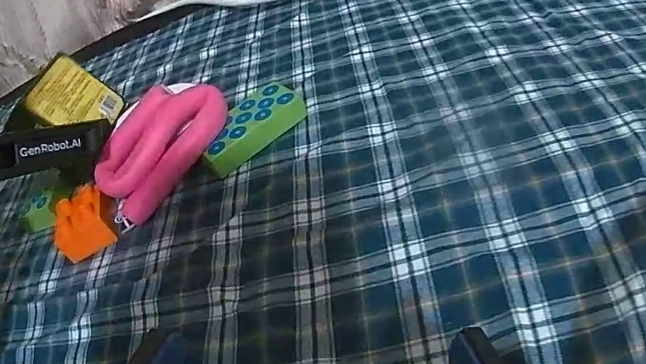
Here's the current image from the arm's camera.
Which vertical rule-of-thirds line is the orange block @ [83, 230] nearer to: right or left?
left

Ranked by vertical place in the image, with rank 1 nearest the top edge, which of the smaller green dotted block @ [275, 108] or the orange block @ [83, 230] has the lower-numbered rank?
the smaller green dotted block

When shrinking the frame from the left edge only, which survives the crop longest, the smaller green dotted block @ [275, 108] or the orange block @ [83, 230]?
the smaller green dotted block

